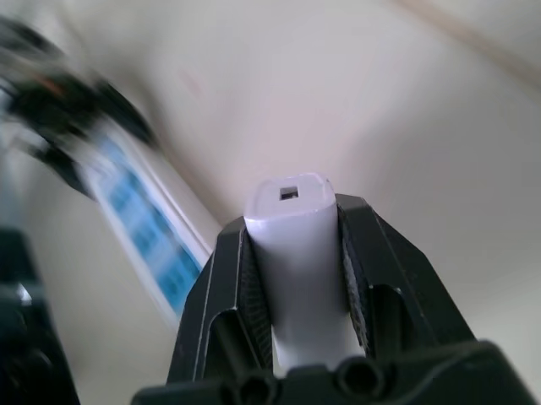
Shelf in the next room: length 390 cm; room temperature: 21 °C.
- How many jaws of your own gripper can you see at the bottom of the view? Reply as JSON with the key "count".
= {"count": 2}
- what is distance of the point near x=294, y=254 to the camera
(in inches) Just the number.
= 3.0
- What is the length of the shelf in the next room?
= 390 cm
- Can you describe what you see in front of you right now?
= My black gripper is holding a white object with rounded corners and a small dark rectangular opening in its end. Behind it is a pale, mostly empty surface. On the left, out of focus, there is a white object with a blue patterned face and some dark parts near it.
- What's the range from the camera to point x=229, y=172? (in inches) Just the number.
= 8.3
